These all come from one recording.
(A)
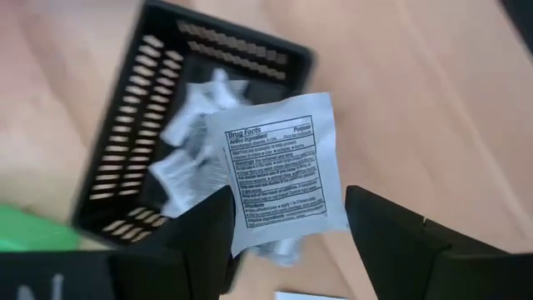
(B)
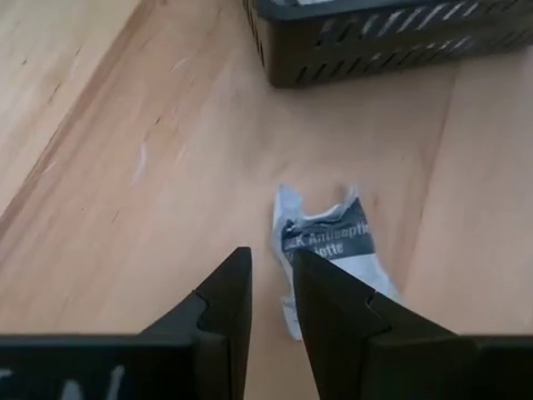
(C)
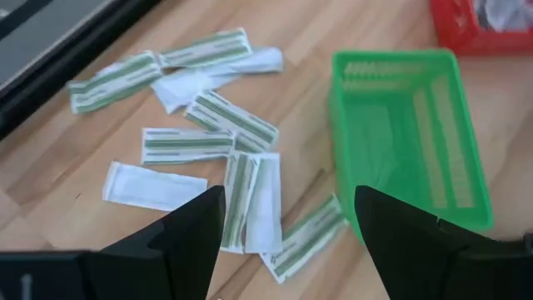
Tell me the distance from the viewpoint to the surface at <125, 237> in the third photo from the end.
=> 0.176 m
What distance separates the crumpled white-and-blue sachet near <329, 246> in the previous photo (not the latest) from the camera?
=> 0.117 m
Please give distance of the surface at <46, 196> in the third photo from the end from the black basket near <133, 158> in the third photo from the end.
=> 0.101 m
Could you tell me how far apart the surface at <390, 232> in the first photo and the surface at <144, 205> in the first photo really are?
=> 0.195 m
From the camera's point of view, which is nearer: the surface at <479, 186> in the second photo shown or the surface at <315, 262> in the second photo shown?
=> The surface at <315, 262> in the second photo shown
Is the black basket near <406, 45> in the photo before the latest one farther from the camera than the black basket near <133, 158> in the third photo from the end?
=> No
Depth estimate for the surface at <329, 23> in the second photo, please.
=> 0.101 m
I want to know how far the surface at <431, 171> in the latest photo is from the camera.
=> 0.255 m
